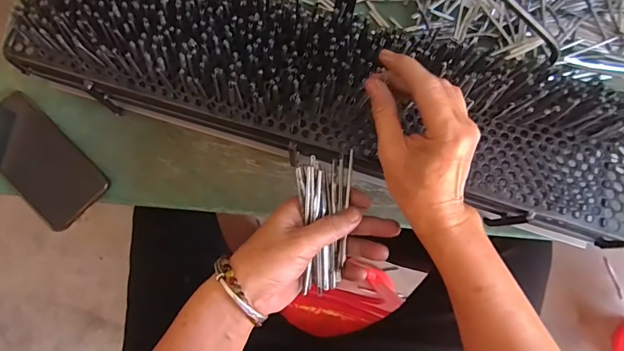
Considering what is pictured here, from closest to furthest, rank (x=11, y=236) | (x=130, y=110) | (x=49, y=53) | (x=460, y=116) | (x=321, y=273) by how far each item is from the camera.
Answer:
(x=460, y=116), (x=321, y=273), (x=49, y=53), (x=130, y=110), (x=11, y=236)

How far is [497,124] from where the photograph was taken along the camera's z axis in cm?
38.0

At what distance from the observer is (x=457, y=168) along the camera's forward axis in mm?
285

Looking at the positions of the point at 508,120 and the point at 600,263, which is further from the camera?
the point at 600,263

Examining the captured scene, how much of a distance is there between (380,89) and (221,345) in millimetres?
231

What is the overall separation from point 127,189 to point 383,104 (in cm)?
30.8

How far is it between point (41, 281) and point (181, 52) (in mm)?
1001

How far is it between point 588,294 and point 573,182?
34.38 inches

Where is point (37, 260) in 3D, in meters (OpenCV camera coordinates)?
(-0.724, 0.222, 1.033)

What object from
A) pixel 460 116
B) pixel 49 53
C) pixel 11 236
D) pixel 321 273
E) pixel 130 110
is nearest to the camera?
pixel 460 116

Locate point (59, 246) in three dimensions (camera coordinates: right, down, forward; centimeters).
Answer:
(-67.4, 18.8, 104.7)

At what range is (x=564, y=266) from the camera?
1058 millimetres

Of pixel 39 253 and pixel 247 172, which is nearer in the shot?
pixel 247 172

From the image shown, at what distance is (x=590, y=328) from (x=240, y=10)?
1158 mm

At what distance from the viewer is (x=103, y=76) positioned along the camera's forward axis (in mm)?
375

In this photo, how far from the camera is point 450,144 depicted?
0.889ft

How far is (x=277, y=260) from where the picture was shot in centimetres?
30.7

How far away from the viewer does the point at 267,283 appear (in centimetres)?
30.4

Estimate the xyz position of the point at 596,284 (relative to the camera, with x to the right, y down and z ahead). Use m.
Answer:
(0.718, 0.274, 1.069)

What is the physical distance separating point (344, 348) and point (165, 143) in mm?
311

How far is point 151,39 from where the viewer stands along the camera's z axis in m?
0.343

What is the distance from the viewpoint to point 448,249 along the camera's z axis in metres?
0.300

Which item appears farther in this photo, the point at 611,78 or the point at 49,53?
the point at 611,78
